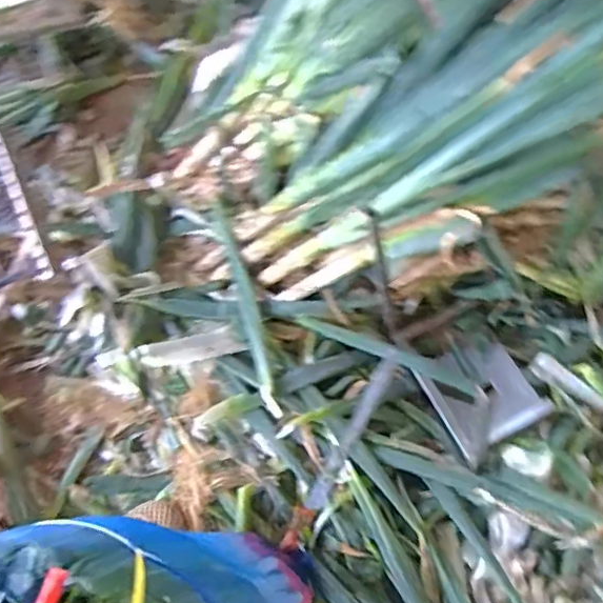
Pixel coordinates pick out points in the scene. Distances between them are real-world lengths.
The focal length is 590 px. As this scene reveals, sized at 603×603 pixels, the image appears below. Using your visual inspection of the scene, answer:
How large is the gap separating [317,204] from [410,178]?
20.3 cm

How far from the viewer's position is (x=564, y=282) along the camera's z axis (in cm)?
115.2

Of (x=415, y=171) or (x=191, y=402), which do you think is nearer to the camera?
(x=415, y=171)

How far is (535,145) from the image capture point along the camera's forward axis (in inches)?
36.20

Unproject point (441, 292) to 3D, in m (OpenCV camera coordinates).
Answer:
(0.291, -0.013, 1.219)

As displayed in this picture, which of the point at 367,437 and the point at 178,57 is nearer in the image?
the point at 367,437

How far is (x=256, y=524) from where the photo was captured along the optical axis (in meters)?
1.070

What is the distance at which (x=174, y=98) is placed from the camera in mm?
1433

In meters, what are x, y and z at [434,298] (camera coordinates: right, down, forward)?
(0.277, 0.000, 1.222)

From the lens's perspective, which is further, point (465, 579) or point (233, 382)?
point (233, 382)

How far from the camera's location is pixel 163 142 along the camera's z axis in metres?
1.360

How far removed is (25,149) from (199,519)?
2.960ft

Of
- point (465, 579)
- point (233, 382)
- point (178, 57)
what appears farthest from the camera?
point (178, 57)

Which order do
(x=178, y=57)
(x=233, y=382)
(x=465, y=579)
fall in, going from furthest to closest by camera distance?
(x=178, y=57), (x=233, y=382), (x=465, y=579)

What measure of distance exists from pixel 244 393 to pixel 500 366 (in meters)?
0.520

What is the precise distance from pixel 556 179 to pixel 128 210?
2.728ft

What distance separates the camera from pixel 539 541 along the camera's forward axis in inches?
38.15

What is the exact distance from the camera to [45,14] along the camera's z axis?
4.366ft

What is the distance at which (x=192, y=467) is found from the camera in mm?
1088

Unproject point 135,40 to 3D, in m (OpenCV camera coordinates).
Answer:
(-0.387, -0.599, 1.542)

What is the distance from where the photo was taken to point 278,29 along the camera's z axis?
1.158 metres

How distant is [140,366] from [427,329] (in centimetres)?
58.8

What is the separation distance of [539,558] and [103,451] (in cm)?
83.7
